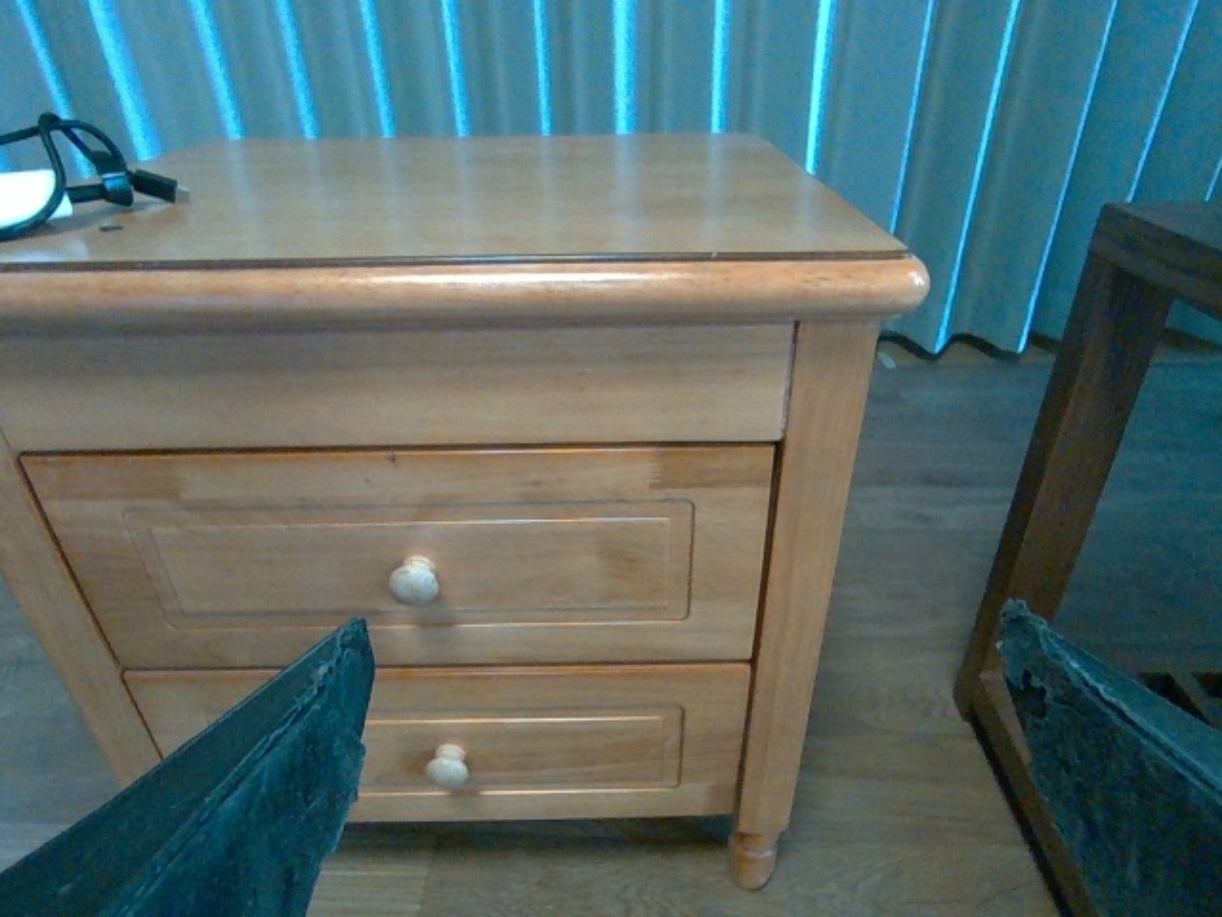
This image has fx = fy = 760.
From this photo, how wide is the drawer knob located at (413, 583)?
24 millimeters
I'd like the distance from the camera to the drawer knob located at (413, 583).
386 millimeters
